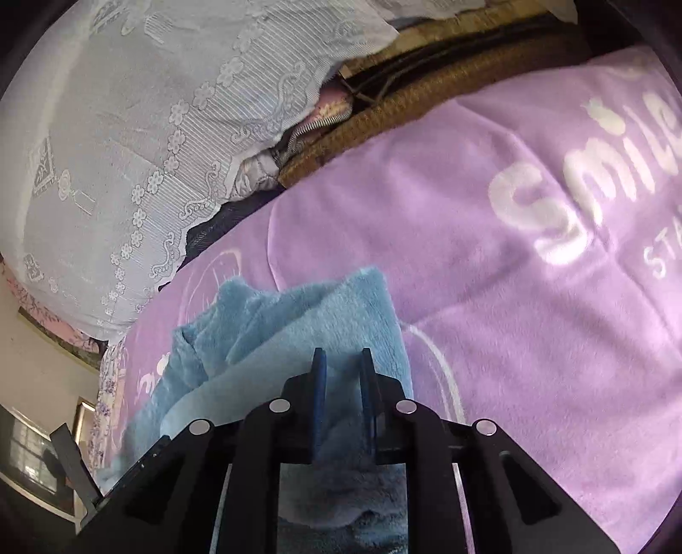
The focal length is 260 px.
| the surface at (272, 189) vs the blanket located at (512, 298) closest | the blanket located at (512, 298) |
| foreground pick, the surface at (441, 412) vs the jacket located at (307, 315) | the surface at (441, 412) |
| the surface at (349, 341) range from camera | 13.8 centimetres |
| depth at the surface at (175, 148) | 35.9 centimetres |
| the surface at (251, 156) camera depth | 39.7 centimetres |
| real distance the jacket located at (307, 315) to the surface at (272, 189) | 38.6 centimetres |
